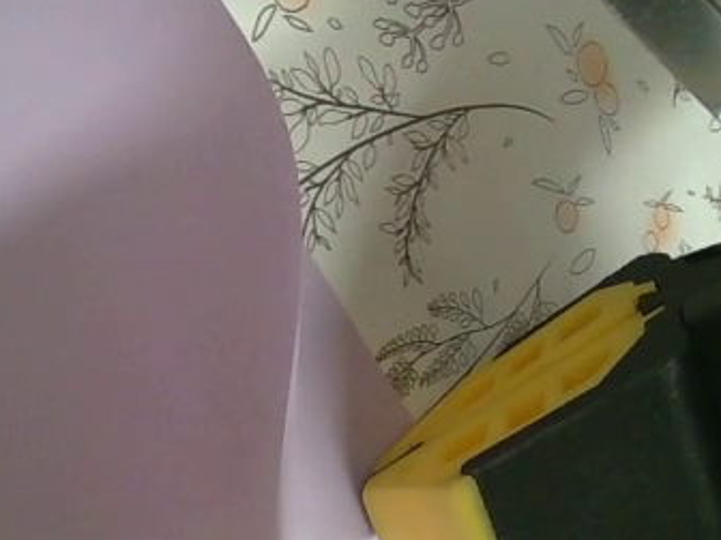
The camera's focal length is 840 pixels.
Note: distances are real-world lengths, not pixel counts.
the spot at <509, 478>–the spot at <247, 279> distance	58 mm.
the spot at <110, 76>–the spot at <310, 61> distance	43 mm.
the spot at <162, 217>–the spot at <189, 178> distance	9 mm.
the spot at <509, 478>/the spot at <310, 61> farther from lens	The spot at <310, 61>.
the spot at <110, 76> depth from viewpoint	140 mm.
